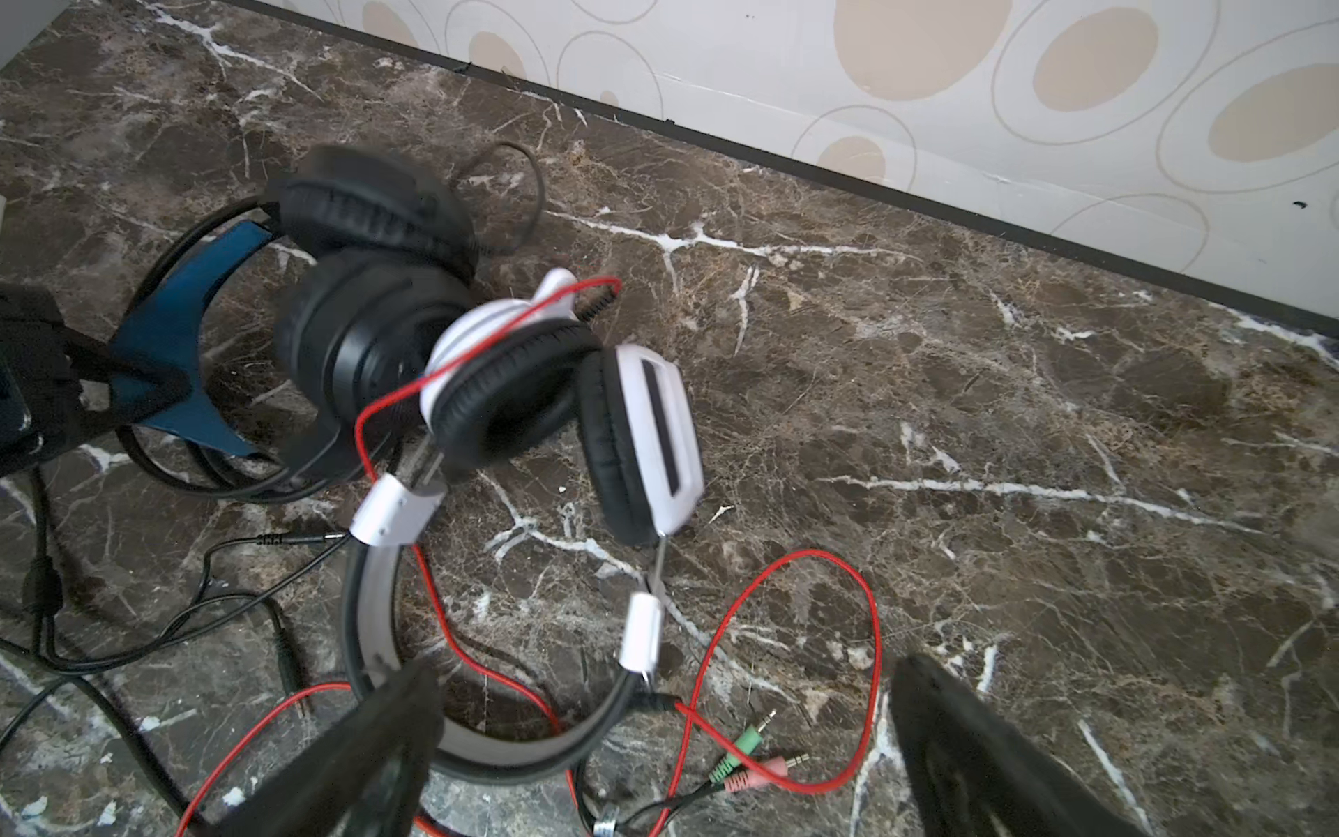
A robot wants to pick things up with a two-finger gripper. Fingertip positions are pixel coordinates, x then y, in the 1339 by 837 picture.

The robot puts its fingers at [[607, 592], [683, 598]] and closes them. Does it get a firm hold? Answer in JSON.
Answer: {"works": false, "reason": "blocked"}

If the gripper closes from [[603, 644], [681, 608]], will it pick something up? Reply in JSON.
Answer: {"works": true}

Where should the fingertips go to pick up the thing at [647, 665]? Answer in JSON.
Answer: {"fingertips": [[605, 624], [682, 629]]}

